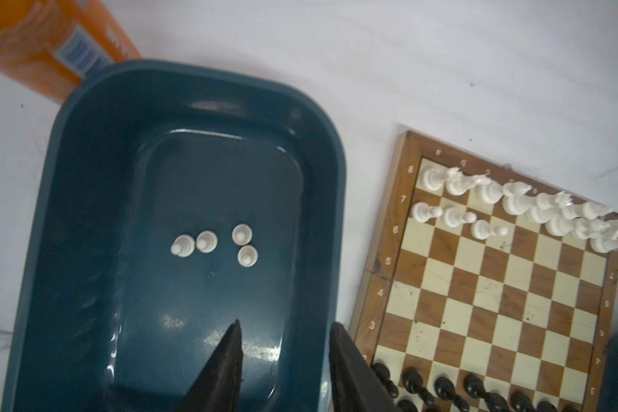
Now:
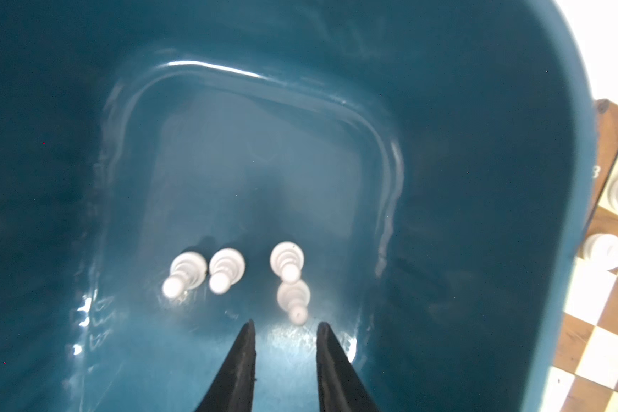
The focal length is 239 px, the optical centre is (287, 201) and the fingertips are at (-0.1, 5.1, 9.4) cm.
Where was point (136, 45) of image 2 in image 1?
[152, 124]
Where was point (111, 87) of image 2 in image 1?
[138, 146]
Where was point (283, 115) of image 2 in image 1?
[237, 151]
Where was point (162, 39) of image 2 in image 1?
[166, 120]
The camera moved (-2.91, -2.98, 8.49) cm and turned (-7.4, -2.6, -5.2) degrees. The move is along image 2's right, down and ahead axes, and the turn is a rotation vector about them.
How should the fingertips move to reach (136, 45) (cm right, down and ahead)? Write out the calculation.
Same point in image 1: (152, 124)
Lens distortion: small
With the camera's turn undone = (152, 124) rotated by (7.4, 2.6, 5.2) degrees = (168, 79)
Shift in y = 79 - 45 = 34 px
Pixels from centre = 79 - 201 = -122 px
Depth = (focal length * move down - pixels from centre * move ahead) / shift = (239 * (-2.98) - (-122) * 8.49) / 34 = (-712.22 - (-1035.78)) / 34 = 323.56 / 34 = 9.5 cm
Right of the camera ≈ -6.0 cm
Down from the camera ≈ -5.8 cm
Offset = (right, down, depth) - fingertips = (-6.0, -5.8, 9.5) - (-0.1, 5.1, 9.4) = (-5.9, -10.9, 0.1) cm
If I closed now, would that point be between the fingertips? no
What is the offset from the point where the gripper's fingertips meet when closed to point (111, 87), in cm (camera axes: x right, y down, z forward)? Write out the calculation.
Same point in image 1: (138, 146)
Lens distortion: small
With the camera's turn undone = (138, 146) rotated by (7.4, 2.6, 5.2) degrees = (154, 101)
Shift in x = 154 - 111 = 43 px
Pixels from centre = 154 - 287 = -133 px
Depth = (focal length * move right - pixels from centre * move ahead) / shift = (239 * (-2.91) - (-133) * 8.49) / 43 = (-695.49 - (-1129.17)) / 43 = 433.68 / 43 = 10.1 cm
Right of the camera ≈ -7.4 cm
Down from the camera ≈ -4.5 cm
Offset = (right, down, depth) - fingertips = (-7.4, -4.5, 10.1) - (-0.1, 5.1, 9.4) = (-7.3, -9.6, 0.7) cm
If I closed now, would that point be between the fingertips? no
